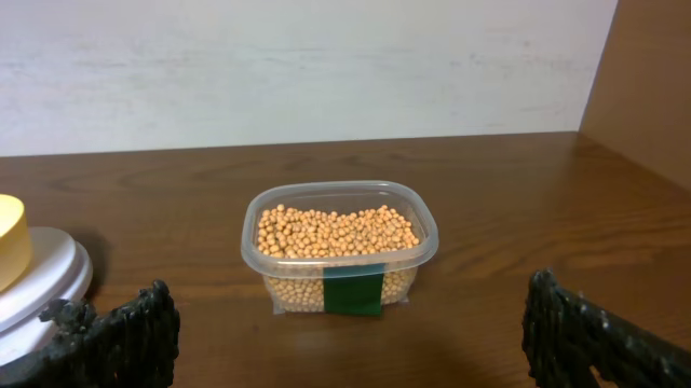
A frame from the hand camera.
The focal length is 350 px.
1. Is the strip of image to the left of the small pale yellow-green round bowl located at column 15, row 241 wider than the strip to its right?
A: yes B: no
B
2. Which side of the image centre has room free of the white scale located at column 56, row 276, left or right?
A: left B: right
B
